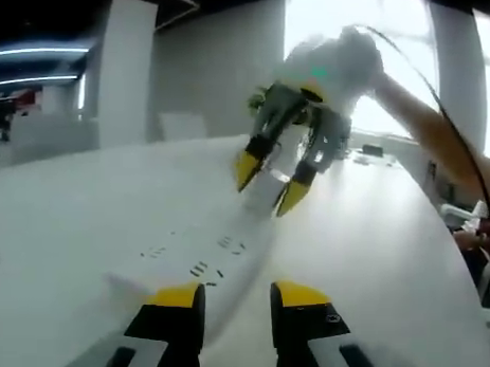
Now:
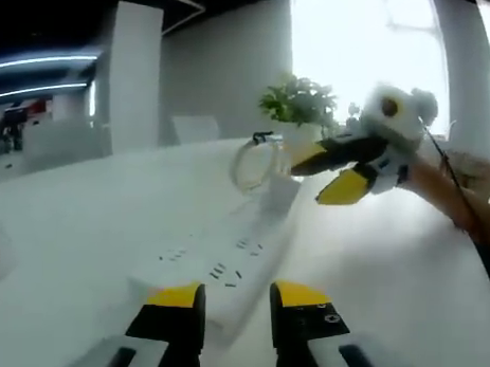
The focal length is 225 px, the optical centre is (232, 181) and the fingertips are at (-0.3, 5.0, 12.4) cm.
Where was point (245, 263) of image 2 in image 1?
[226, 262]
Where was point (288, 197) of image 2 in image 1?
[272, 196]
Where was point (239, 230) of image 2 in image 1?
[221, 228]
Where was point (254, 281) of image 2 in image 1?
[236, 281]
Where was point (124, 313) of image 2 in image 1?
[107, 311]
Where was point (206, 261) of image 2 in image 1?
[188, 259]
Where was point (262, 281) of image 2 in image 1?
[246, 281]
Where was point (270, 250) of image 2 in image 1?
[252, 249]
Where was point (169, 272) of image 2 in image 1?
[151, 269]
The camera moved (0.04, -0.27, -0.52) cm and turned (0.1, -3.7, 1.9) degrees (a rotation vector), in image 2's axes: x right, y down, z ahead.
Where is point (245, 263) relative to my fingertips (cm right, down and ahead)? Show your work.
Same point in image 1: (226, 262)
Lens distortion: small
Without the rotation = (226, 262) rotated by (-0.1, 3.7, -1.9) degrees = (243, 262)
Parallax in x = 243 - 245 = -2 px, too small to triangulate
Estimated depth ≈ 17.4 cm
Right of the camera ≈ 1.0 cm
Down from the camera ≈ 6.7 cm
Offset = (right, down, depth) - fingertips = (1.0, 6.7, 17.4) - (-0.3, 5.0, 12.4) = (1.3, 1.7, 5.0) cm
Between the fingers? no
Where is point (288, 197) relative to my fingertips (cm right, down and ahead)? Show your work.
Same point in image 1: (272, 196)
Lens distortion: small
Without the rotation = (272, 196) rotated by (-0.1, 3.7, -1.9) degrees = (288, 195)
Parallax in y = 195 - 197 = -2 px, too small to triangulate
Estimated depth ≈ 26.9 cm
Right of the camera ≈ 6.9 cm
Down from the camera ≈ 1.9 cm
Offset = (right, down, depth) - fingertips = (6.9, 1.9, 26.9) - (-0.3, 5.0, 12.4) = (7.2, -3.1, 14.5) cm
Between the fingers? no
